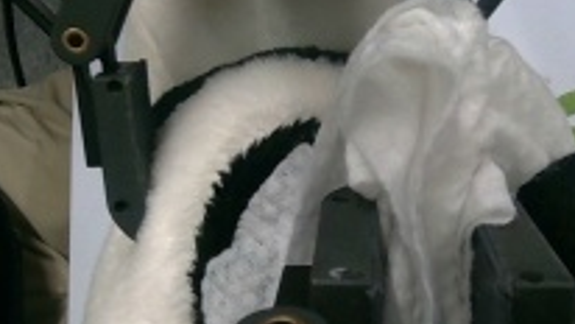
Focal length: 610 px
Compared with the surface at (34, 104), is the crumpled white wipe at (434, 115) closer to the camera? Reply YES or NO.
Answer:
YES.
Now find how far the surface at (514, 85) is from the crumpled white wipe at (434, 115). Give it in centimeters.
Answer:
1.4
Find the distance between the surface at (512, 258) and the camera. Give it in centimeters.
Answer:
7.5
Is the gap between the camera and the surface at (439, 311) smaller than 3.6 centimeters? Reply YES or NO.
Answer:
NO.
